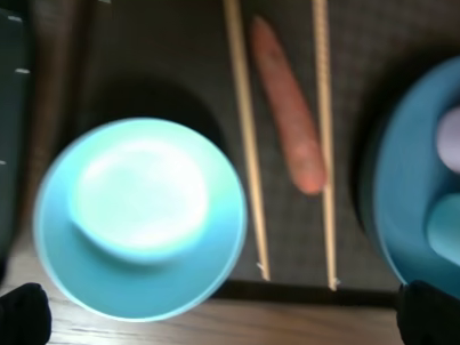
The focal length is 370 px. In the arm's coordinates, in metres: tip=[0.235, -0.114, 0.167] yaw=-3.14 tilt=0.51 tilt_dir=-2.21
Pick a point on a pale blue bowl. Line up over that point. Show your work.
Pale blue bowl: at (138, 283)
Spot straight below the gripper: (143, 208)
Offset right in the picture ≈ -0.004 m
Offset up in the picture ≈ -0.048 m
Picture right, in the arm's axes = (cos(yaw), sin(yaw)) = (cos(-3.14), sin(-3.14)) = (-1.000, -0.002)
Picture up, in the arm's axes = (-sin(yaw), cos(yaw)) = (0.002, -1.000)
Move = offset right * picture right + offset up * picture up = -0.004 * (-1.000, -0.002) + (-0.048) * (0.002, -1.000) = (0.004, 0.048) m
Target = tip + move = (0.235, -0.114) + (0.004, 0.048) = (0.239, -0.066) m
Length of the move = sqrt(0.004^2 + 0.048^2) = 0.048 m
Lined up before moving (within 0.02 m)? 0.048 >= 0.02, so no
